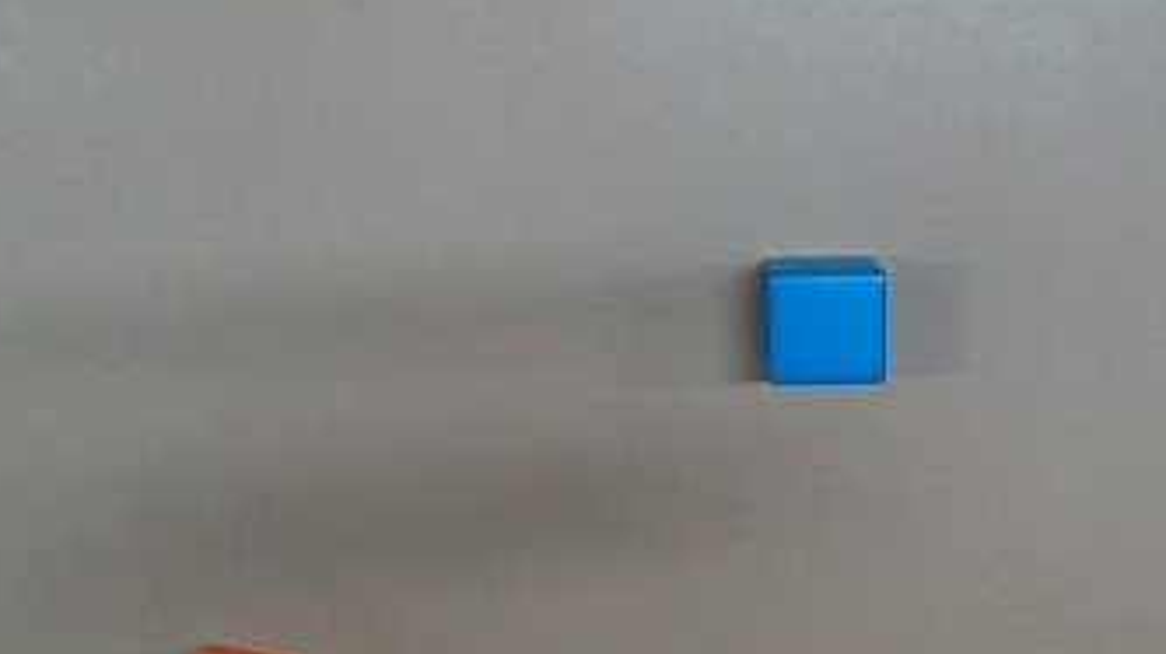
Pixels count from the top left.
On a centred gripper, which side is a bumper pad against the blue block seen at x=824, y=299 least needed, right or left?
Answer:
left
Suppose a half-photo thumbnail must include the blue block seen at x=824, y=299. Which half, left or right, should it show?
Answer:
right
